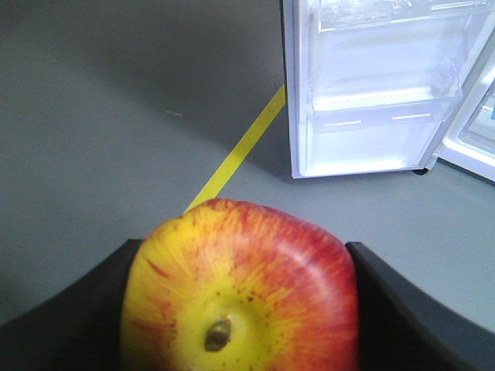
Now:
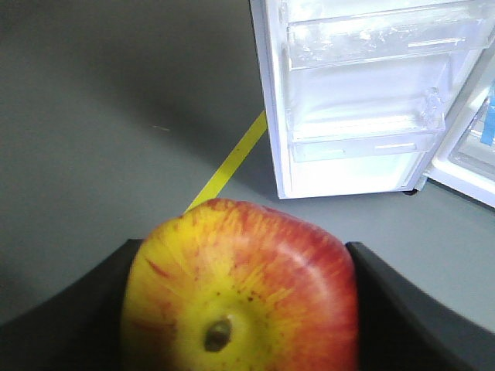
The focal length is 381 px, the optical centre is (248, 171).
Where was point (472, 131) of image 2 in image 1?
[484, 107]
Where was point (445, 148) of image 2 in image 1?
[456, 126]
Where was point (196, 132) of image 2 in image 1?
[209, 116]
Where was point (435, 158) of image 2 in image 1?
[446, 137]
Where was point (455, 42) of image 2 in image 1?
[475, 5]
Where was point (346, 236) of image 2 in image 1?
[357, 216]
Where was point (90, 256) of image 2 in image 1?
[107, 235]
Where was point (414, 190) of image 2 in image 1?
[425, 169]
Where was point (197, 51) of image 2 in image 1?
[209, 38]
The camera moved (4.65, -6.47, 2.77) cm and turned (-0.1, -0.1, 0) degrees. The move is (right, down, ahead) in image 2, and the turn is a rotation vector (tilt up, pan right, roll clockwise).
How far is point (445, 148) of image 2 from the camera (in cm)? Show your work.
In image 1: (456, 126)
Lens distortion: small
Corrected for the turn = (456, 126) rotated by (0.1, 0.1, 0) degrees = (457, 125)
Disparity in y = 125 - 148 = -23 px
Pixels from centre = 125 - 171 = -46 px
Depth = (focal length × move down - pixels from centre × move ahead) / disparity = (381 × (-6.47) - (-46) × 2.77) / (-23) = (-2465.07 - (-127.42)) / (-23) = -2337.65 / (-23) = 101.6 cm
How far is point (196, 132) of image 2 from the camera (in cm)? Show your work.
In image 1: (209, 116)
Lens distortion: small
Corrected for the turn = (209, 116) rotated by (0.1, 0.1, 0) degrees = (210, 115)
Disparity in y = 115 - 132 = -17 px
Pixels from centre = 115 - 171 = -56 px
Depth = (focal length × move down - pixels from centre × move ahead) / disparity = (381 × (-6.47) - (-56) × 2.77) / (-17) = (-2465.07 - (-155.12)) / (-17) = -2309.95 / (-17) = 135.9 cm
